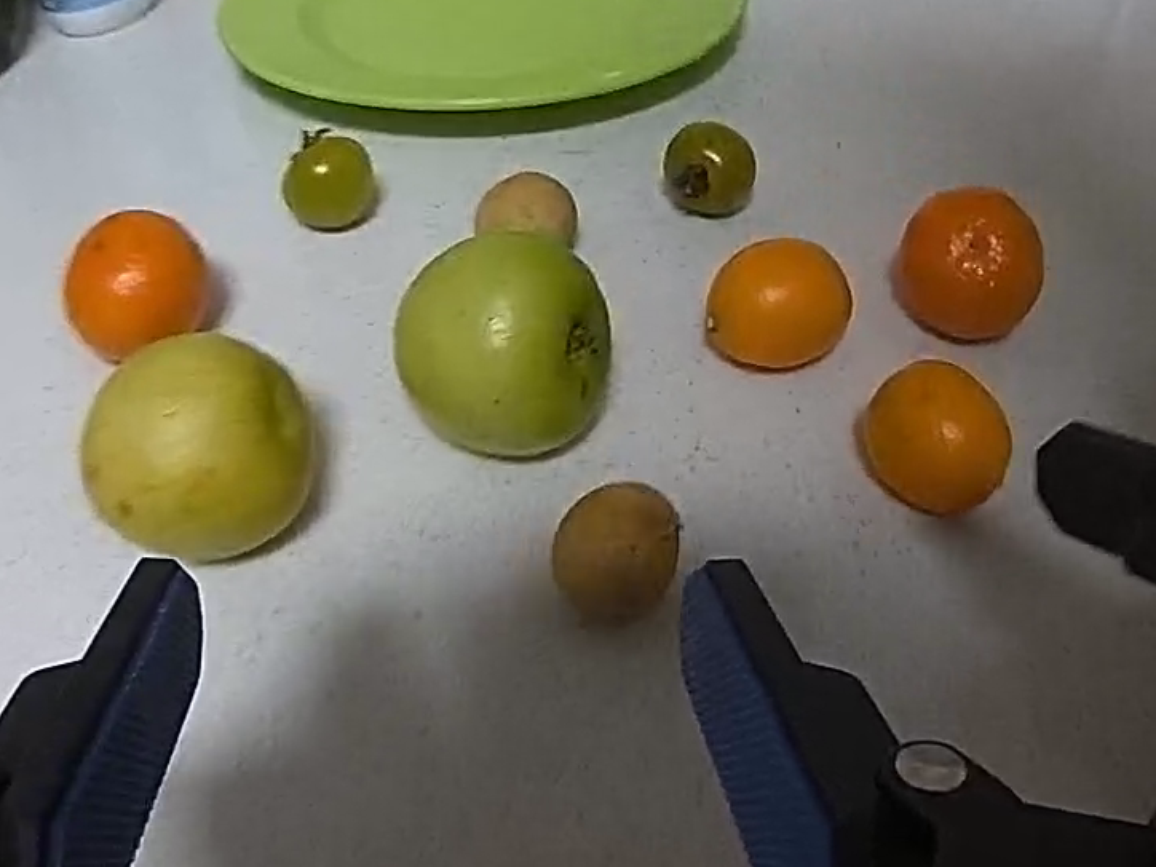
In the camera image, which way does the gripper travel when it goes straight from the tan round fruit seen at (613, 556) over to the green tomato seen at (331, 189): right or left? left
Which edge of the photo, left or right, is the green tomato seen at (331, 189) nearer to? left
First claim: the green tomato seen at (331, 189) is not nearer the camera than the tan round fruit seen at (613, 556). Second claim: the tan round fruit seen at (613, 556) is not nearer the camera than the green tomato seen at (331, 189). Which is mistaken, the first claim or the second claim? the second claim
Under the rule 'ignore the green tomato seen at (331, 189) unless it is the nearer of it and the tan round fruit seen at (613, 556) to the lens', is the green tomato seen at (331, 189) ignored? yes
